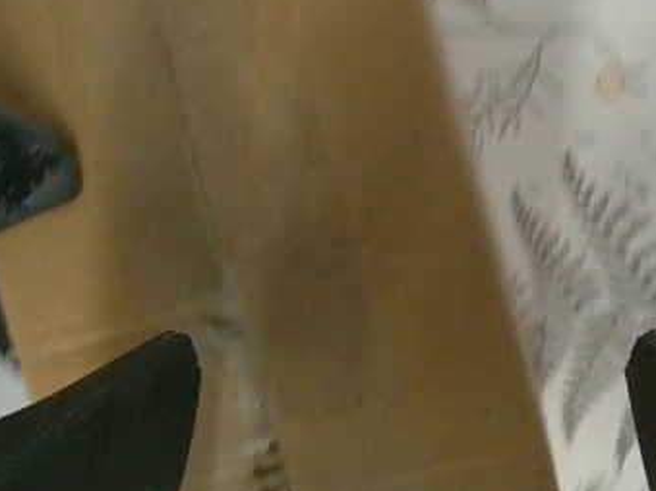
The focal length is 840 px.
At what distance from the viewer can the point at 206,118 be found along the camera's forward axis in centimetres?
15.8

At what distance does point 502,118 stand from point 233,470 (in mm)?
155

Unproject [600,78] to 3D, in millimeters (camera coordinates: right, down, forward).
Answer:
(87, -53, 259)

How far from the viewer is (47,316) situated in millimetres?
170

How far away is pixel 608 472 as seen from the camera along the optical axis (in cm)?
26.2

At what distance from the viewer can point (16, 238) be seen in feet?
0.56

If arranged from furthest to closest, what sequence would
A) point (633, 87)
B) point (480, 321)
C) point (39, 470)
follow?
point (633, 87)
point (480, 321)
point (39, 470)

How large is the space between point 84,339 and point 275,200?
0.157 ft

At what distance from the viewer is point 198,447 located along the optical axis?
159 millimetres

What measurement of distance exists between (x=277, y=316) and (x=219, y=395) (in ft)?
0.06

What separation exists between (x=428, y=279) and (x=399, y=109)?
0.03 meters

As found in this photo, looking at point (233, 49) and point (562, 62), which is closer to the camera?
point (233, 49)

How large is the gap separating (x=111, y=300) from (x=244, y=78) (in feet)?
0.16

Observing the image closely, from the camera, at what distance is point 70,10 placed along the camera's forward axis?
6.45 inches

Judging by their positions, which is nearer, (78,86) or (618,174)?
(78,86)

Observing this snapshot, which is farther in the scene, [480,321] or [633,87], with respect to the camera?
[633,87]

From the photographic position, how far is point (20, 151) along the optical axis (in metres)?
0.16

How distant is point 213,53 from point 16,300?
2.50 inches

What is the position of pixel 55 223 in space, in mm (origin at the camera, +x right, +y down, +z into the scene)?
(-52, -4, 169)

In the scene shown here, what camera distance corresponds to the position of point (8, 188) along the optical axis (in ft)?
0.51

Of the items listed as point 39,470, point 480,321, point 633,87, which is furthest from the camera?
point 633,87

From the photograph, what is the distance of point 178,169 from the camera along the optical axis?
159 mm

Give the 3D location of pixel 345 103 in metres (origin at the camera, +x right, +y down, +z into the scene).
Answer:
(0.003, -0.026, 0.152)
